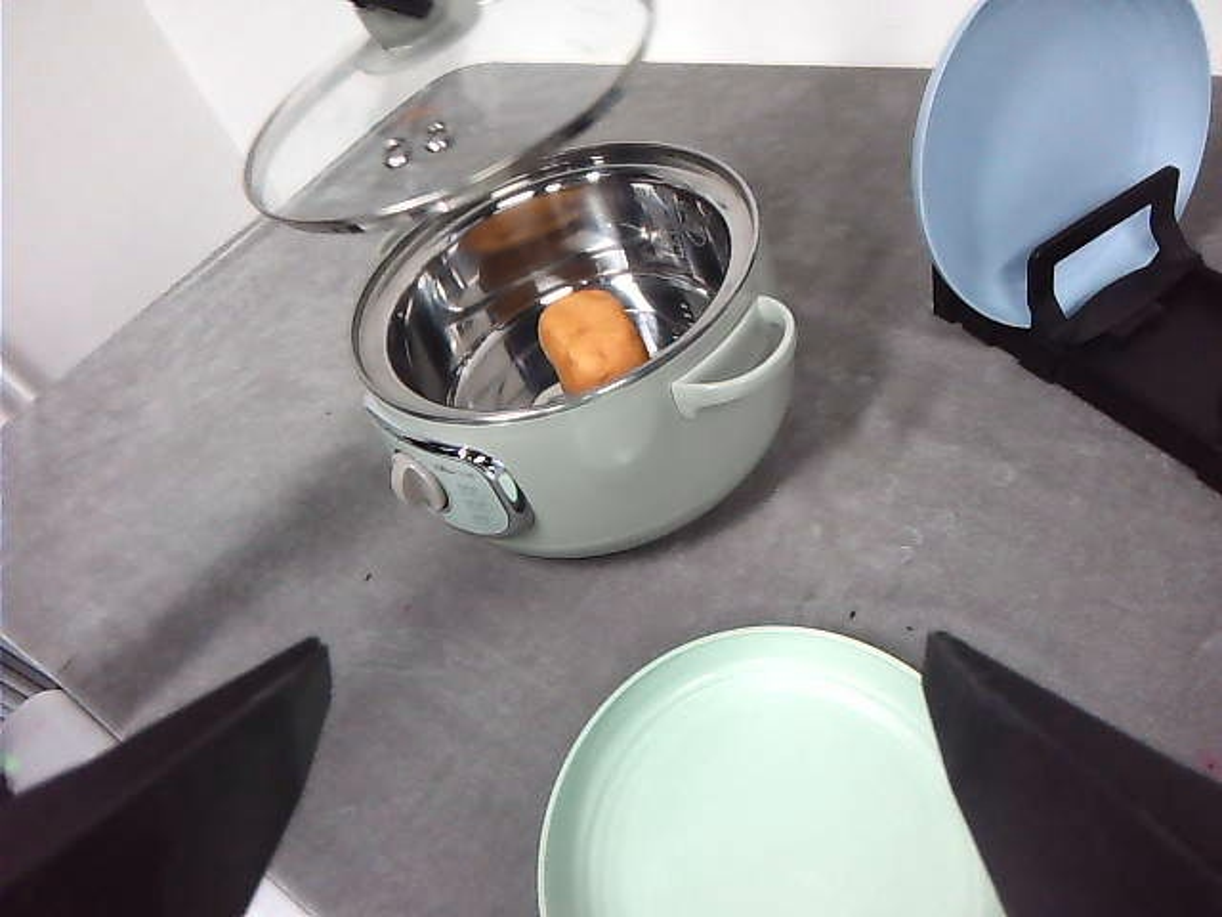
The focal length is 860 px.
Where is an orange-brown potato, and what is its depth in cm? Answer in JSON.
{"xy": [587, 342], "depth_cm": 48.7}
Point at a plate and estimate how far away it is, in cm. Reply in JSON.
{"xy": [764, 782], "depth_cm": 39.2}
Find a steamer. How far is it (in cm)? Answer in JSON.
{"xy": [573, 402], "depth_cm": 40.3}
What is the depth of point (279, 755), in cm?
10.6
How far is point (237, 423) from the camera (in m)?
0.696
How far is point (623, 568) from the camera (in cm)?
50.0
